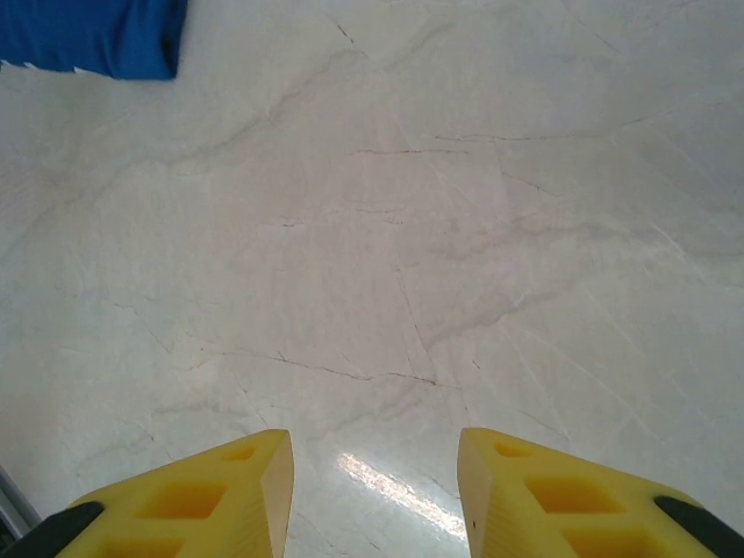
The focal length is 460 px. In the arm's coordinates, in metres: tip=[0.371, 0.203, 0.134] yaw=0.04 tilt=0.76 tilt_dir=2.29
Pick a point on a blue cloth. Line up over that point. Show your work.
Blue cloth: at (122, 40)
Spot straight below the gripper: (518, 387)
Offset right in the picture ≈ -0.262 m
Offset up in the picture ≈ 0.239 m
Picture right, in the arm's axes = (cos(yaw), sin(yaw)) = (cos(0.04), sin(0.04)) = (0.999, 0.040)
Picture up, in the arm's axes = (-sin(yaw), cos(yaw)) = (-0.040, 0.999)
Move = offset right × picture right + offset up × picture up = -0.262 × (0.999, 0.040) + 0.239 × (-0.040, 0.999) = (-0.271, 0.228) m
New position = tip + move = (0.371, 0.203) + (-0.271, 0.228) = (0.100, 0.431) m
Length of the move = √((-0.271)² + 0.228²) = 0.354 m
Lined up to begin with (within 0.02 m)? 0.354 ≥ 0.02, so no
